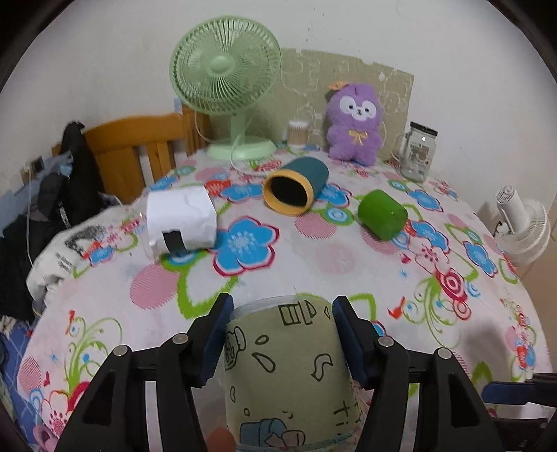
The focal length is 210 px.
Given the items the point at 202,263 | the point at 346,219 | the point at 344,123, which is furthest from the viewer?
the point at 344,123

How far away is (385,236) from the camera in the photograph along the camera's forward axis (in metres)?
0.24

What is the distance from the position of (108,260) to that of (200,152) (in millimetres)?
385

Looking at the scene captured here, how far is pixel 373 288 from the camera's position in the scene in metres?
0.19

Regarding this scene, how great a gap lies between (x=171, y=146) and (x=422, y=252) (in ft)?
2.34

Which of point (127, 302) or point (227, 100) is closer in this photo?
point (127, 302)

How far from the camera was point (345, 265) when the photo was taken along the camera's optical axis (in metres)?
0.22

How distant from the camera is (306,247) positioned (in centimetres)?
23.6

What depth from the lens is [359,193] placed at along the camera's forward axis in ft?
1.14

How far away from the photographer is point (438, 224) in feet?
0.97

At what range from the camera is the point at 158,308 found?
165mm

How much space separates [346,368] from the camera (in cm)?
8.1

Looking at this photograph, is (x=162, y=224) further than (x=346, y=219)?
No

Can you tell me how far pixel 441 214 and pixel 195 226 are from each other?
0.41m

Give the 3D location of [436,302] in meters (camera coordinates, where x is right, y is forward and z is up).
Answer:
(0.167, 0.178, -0.064)

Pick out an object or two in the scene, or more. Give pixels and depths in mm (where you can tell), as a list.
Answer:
- wooden chair (119, 168): 613 mm
- pale green cartoon sleeve (289, 369): 69 mm
- glass jar (418, 151)
- flowered table (334, 257): 225 mm
- purple plush (353, 123): 418 mm
- green fan (226, 87): 308 mm

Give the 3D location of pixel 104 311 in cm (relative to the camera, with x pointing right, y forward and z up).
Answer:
(-17.4, 15.1, -6.8)

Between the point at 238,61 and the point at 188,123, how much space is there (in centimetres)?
29.6
